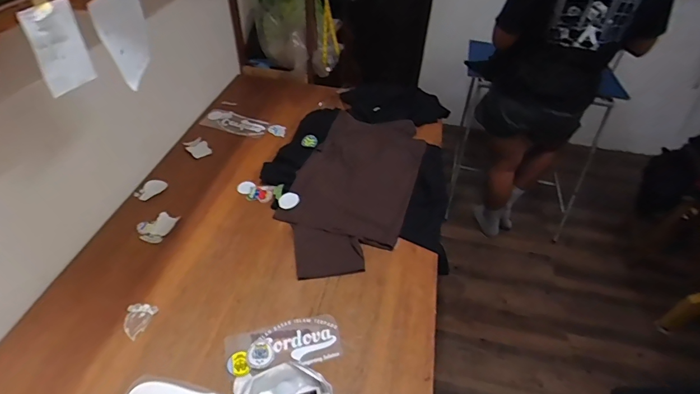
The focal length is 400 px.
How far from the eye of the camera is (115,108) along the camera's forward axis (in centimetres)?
115.8

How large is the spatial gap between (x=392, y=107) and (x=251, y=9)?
2.459 feet

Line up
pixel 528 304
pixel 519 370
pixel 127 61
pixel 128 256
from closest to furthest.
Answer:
1. pixel 127 61
2. pixel 128 256
3. pixel 519 370
4. pixel 528 304

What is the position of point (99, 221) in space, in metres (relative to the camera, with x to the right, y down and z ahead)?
(-0.697, 0.069, 1.111)

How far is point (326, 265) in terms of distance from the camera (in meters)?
1.029

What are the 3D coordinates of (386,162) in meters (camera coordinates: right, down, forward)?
(0.117, -0.110, 1.273)

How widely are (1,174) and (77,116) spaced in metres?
0.226

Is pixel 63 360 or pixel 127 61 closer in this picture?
pixel 127 61

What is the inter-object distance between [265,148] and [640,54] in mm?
1568

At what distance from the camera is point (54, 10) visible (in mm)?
498

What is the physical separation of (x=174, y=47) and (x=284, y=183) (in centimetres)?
71.2

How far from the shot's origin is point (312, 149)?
133.2cm

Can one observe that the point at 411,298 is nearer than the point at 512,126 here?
Yes

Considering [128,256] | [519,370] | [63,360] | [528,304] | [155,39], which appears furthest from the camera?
[528,304]

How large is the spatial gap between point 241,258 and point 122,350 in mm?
318

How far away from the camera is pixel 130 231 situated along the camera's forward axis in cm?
107.9

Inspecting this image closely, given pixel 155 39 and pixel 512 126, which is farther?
pixel 512 126

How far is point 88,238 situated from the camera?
108.6 centimetres

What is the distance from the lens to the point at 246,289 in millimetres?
962

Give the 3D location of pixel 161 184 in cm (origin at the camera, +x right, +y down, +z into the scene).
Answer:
(-57.1, -3.7, 121.1)

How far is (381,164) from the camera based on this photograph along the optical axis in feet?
4.155

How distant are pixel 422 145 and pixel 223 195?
68.7 centimetres

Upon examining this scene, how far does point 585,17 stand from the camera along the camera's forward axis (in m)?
1.361
